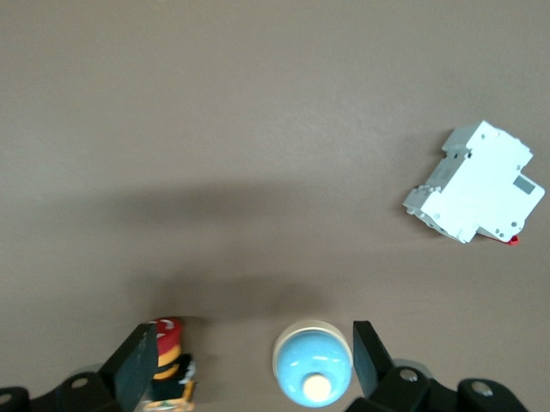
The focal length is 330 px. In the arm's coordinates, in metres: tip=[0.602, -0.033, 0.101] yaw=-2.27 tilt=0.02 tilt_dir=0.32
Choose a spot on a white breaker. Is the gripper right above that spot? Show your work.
White breaker: pixel (476, 192)
Spot straight below the gripper: (264, 267)
Error right in the picture: about 0.148 m
Error up in the picture: about 0.060 m
Picture right, in the arm's axes = (cos(yaw), sin(yaw)) = (cos(-2.27), sin(-2.27)) = (-0.644, -0.765)
Picture up, in the arm's axes = (-sin(yaw), cos(yaw)) = (0.765, -0.644)
Move = error right * picture right + error up * picture up = 0.148 * (-0.644, -0.765) + 0.060 * (0.765, -0.644) = (-0.049, -0.152) m
Goal = tip + move = (0.602, -0.033) + (-0.049, -0.152) = (0.553, -0.185) m
Length of the move = sqrt((-0.049)^2 + (-0.152)^2) = 0.160 m
Lined up (within 0.02 m)? 0.160 >= 0.02, so no
